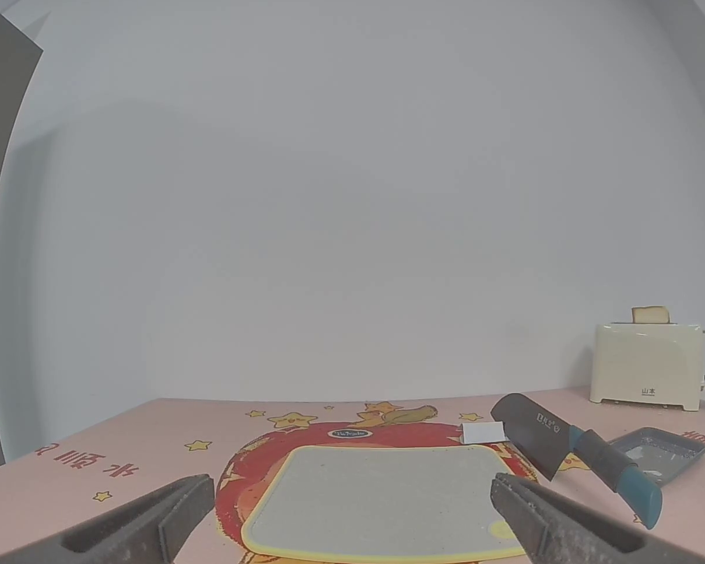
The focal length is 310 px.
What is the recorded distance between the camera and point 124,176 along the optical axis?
0.647m

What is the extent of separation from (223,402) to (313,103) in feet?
2.311

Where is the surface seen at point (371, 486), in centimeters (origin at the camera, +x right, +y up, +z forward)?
(2.0, -20.2, 26.2)

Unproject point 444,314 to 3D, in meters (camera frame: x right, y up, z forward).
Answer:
(0.194, -0.064, 0.627)

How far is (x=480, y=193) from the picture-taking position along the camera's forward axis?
26.30 inches

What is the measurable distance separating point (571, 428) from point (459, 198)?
0.535 m

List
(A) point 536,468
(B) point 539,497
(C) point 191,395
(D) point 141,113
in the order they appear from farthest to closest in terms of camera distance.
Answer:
1. (D) point 141,113
2. (C) point 191,395
3. (A) point 536,468
4. (B) point 539,497

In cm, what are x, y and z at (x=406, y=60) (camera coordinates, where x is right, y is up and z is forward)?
(13.9, 57.3, 70.6)

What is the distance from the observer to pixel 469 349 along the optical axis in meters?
0.618

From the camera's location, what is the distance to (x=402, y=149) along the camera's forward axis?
2.207 feet

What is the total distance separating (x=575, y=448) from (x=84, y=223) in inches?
40.91

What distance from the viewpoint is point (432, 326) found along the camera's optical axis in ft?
2.041

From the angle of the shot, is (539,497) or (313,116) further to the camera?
(313,116)

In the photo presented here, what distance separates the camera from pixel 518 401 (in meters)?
0.348

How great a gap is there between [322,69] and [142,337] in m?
0.774

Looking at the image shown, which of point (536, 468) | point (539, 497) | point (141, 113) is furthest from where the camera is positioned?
point (141, 113)

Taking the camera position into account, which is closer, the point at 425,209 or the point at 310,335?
the point at 310,335

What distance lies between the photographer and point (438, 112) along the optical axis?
2.253 ft

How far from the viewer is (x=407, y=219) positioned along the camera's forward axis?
65.2cm

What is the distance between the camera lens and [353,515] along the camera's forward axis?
0.698ft

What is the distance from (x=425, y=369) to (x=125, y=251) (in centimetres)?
73.5

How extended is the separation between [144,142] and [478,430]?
37.25 inches

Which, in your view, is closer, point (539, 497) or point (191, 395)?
point (539, 497)
